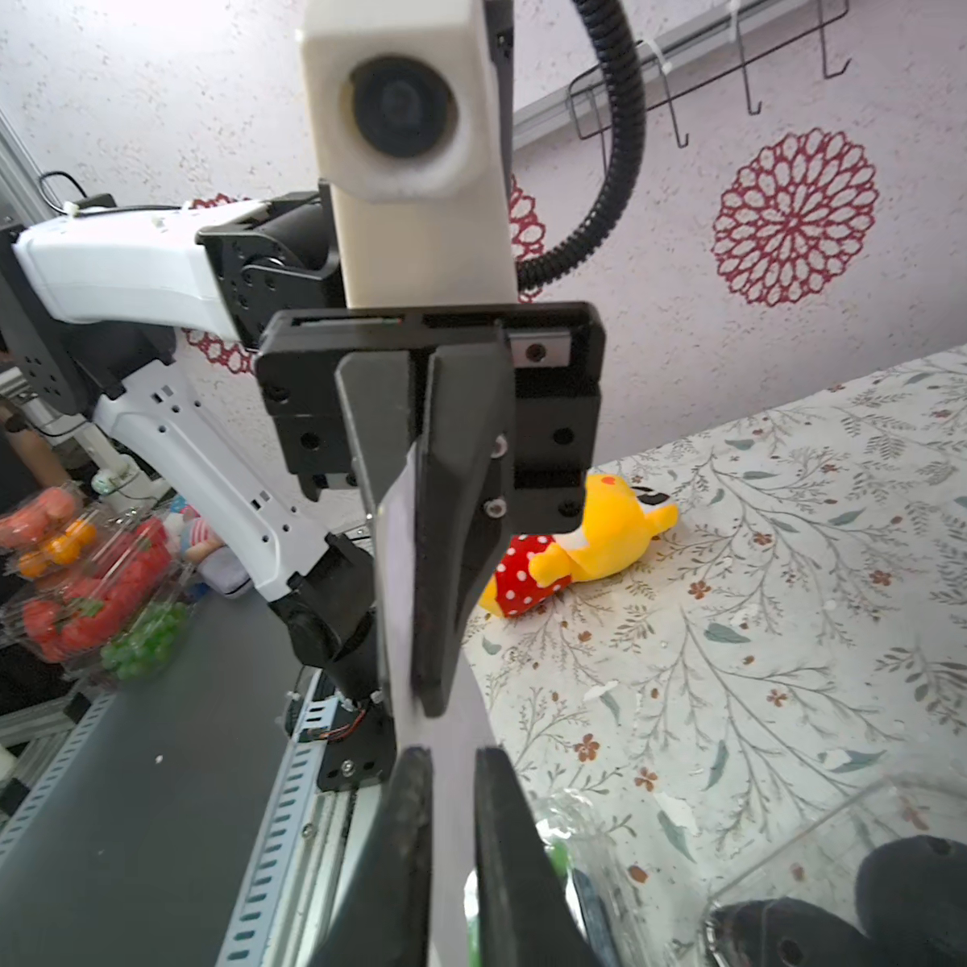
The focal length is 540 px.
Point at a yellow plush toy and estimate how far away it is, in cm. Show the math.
Location: (542, 566)
Opposite edges: (495, 614), (646, 490)
Apparent size = √((646 − 495)² + (614 − 490)²) = 195 px
Actual size ≈ 17.4 cm
Depth = focal length × actual size ÷ apparent size = 540 × 17.4 ÷ 195 = 48.2 cm
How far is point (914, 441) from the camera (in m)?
0.502
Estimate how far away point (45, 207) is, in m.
0.640
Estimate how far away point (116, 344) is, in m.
0.388
